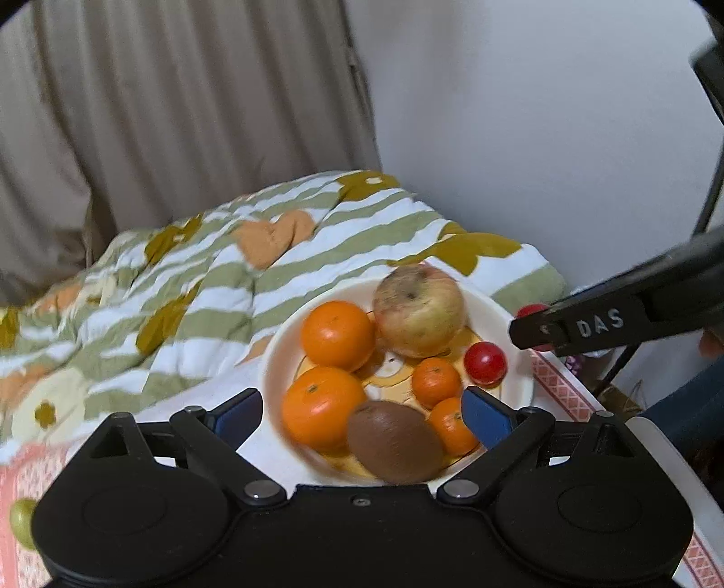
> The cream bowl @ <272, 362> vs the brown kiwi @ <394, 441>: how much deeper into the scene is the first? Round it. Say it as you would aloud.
Three inches.
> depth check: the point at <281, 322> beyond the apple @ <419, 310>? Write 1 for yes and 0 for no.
1
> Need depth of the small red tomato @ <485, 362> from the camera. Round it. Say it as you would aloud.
Nine inches.
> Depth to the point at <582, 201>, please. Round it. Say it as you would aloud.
Twenty-two inches.
